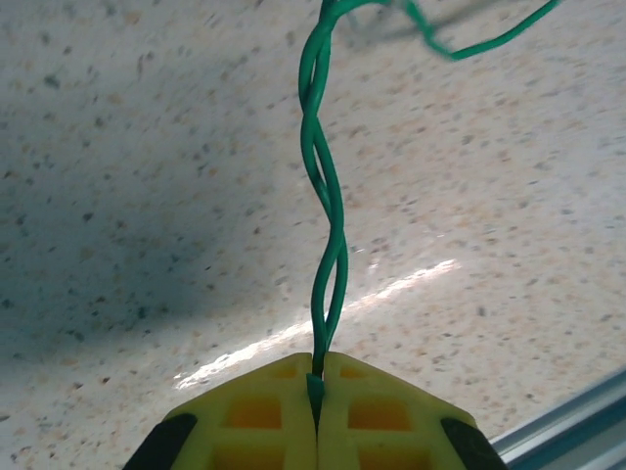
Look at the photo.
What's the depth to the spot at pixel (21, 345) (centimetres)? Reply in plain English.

Maybe 11.7 cm.

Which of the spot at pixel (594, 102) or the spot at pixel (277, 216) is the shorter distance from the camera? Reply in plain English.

The spot at pixel (277, 216) is closest.

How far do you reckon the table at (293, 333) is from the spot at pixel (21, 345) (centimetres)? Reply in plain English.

Looks like 8.7 cm.

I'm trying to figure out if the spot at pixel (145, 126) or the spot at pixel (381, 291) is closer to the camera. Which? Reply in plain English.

I'd say the spot at pixel (145, 126).

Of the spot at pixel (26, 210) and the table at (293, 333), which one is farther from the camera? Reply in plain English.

The table at (293, 333) is more distant.

